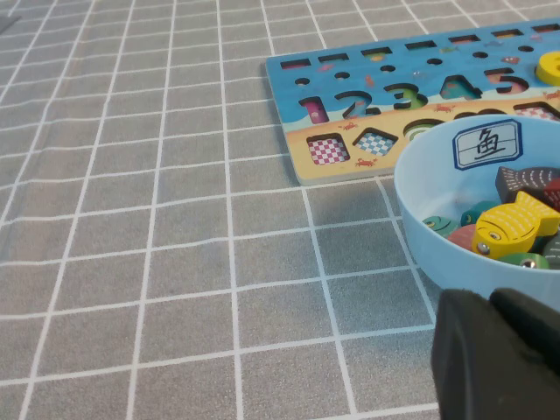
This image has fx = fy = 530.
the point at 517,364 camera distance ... 7.9 centimeters
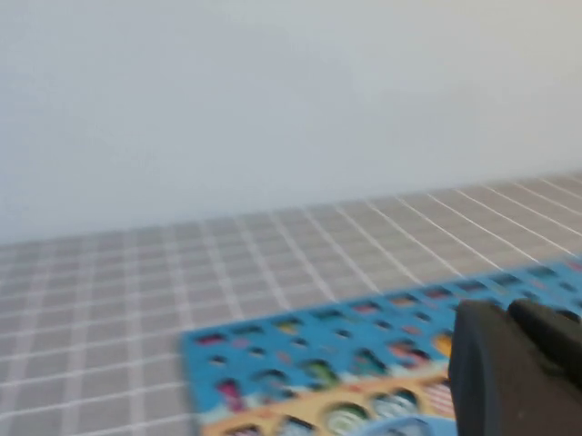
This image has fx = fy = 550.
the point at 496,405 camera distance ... 7.1 centimeters
